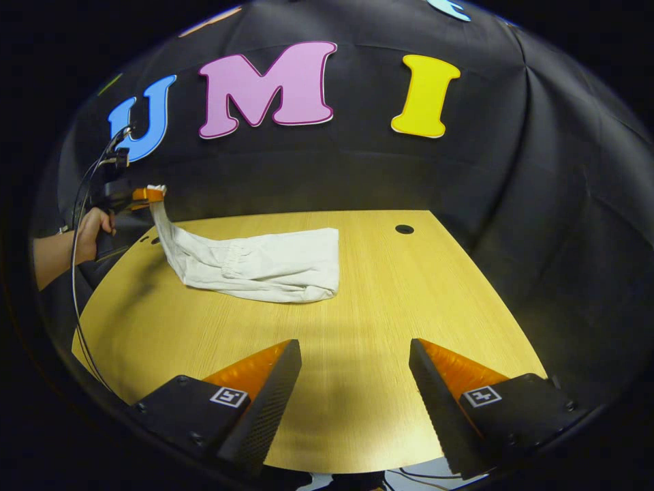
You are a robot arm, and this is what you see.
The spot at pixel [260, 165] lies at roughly fifty-nine centimetres from the camera.
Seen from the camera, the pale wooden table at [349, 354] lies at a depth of thirty-one centimetres.
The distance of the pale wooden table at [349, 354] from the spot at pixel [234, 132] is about sixty-six centimetres.
